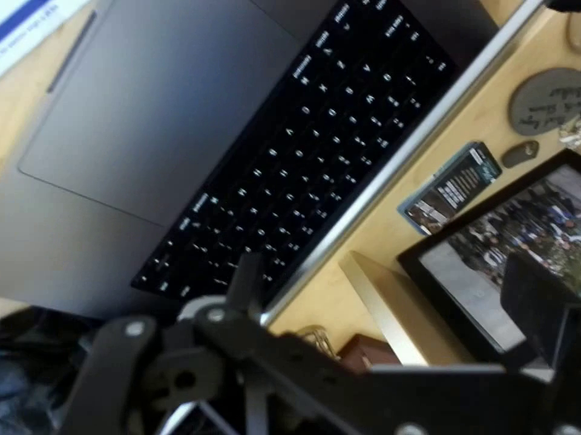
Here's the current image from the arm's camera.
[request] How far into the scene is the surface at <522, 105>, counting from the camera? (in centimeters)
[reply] 36.0 centimeters
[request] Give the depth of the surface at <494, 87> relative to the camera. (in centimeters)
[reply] 35.0 centimeters
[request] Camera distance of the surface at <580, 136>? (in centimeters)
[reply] 39.7 centimeters
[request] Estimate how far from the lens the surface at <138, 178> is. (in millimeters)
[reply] 288 millimeters
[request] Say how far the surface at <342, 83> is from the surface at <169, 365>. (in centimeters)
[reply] 24.1 centimeters
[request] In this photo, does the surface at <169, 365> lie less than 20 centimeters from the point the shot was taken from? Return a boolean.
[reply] true
